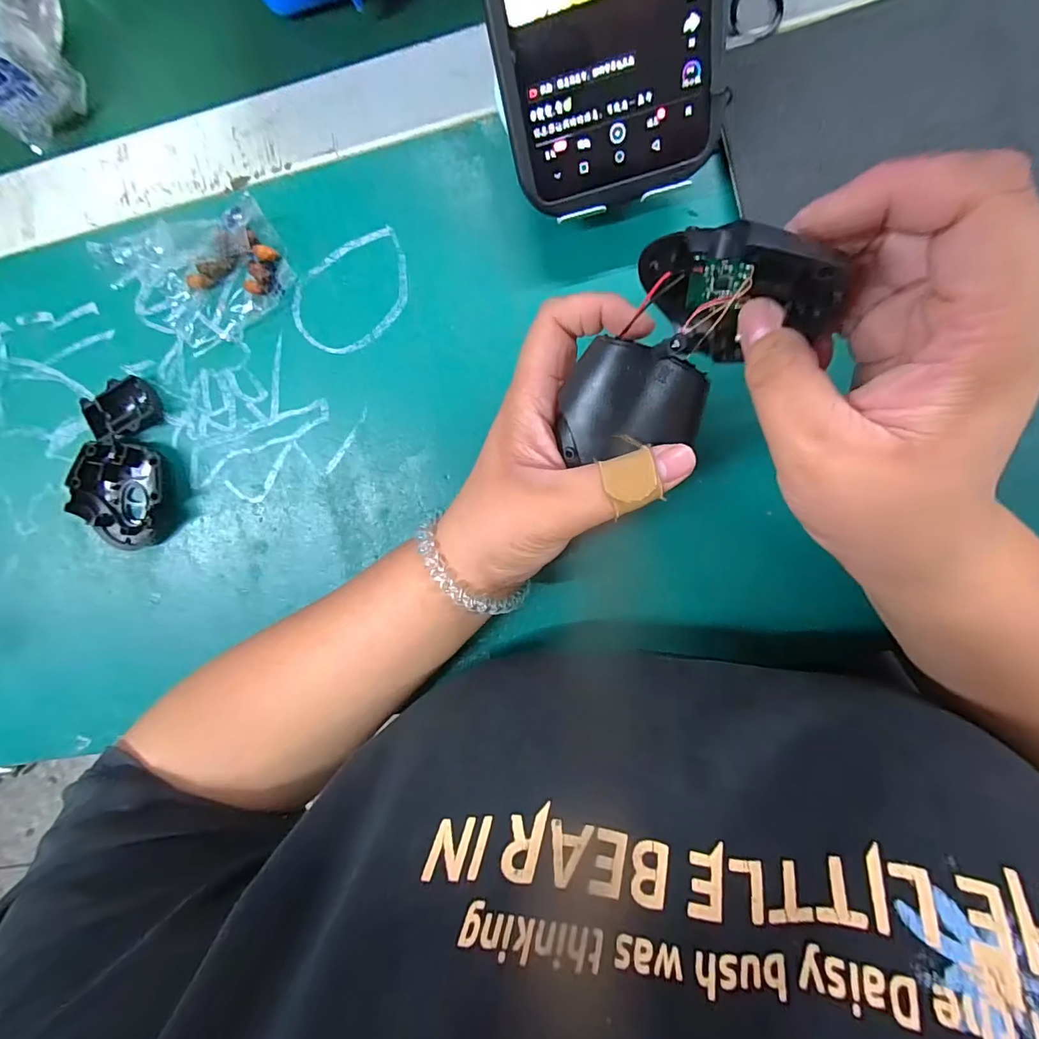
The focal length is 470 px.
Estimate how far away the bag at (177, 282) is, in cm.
23.7
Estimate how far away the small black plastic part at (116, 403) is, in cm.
26.1
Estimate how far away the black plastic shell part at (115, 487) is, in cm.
26.7
